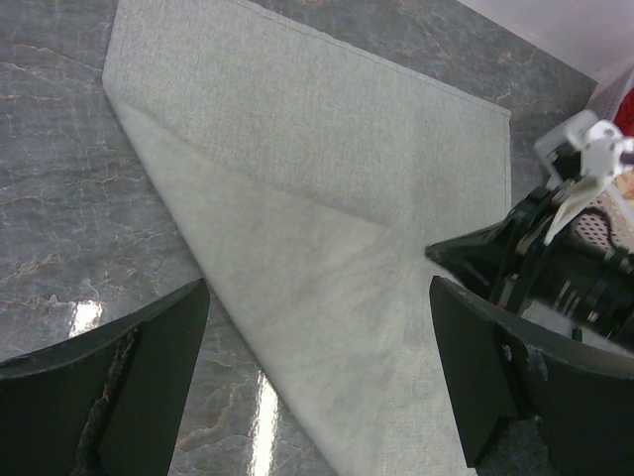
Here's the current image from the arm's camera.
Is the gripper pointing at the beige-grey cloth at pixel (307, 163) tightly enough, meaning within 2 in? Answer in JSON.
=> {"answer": false}
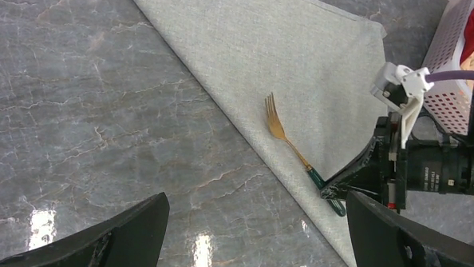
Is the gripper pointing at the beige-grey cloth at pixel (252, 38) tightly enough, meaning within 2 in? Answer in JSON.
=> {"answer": false}
